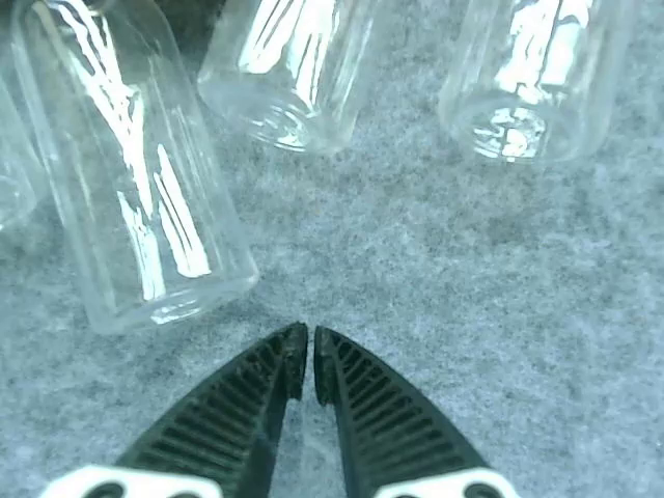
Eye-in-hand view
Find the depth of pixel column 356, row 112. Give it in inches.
5.7 inches
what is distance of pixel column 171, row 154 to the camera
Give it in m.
0.146 meters
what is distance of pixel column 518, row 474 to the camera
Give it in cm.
12.9 centimeters
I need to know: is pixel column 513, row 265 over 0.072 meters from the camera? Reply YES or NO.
YES
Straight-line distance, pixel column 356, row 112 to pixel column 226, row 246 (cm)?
5.7 centimeters
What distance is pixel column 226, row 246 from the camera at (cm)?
14.1 centimeters
